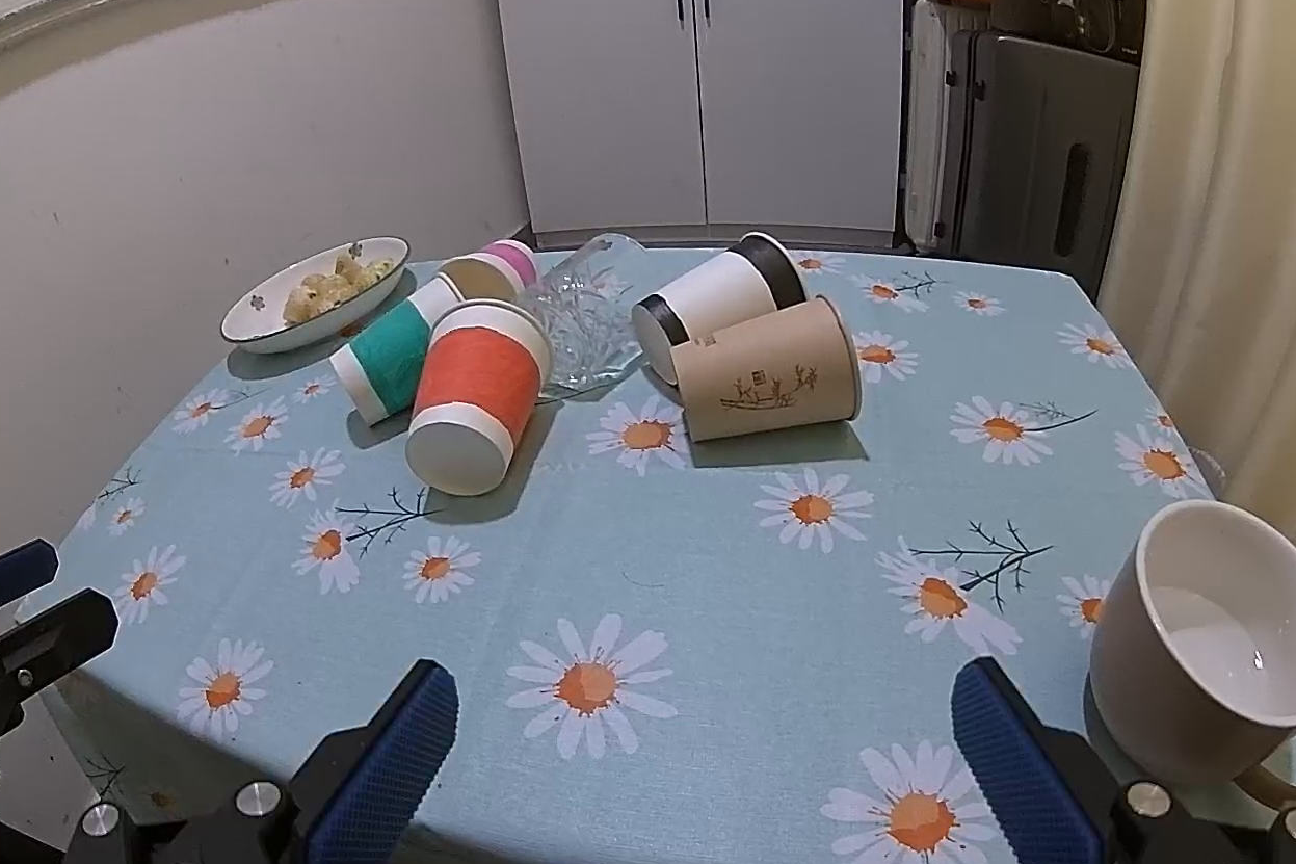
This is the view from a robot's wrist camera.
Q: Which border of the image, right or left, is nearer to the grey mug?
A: right
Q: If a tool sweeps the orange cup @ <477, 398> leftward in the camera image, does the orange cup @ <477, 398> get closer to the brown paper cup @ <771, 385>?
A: no
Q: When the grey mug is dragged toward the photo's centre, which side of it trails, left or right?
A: right
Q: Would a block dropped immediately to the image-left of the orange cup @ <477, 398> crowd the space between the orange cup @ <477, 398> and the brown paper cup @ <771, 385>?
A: no
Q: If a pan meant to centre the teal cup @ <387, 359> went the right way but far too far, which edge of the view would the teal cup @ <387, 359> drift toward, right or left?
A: right
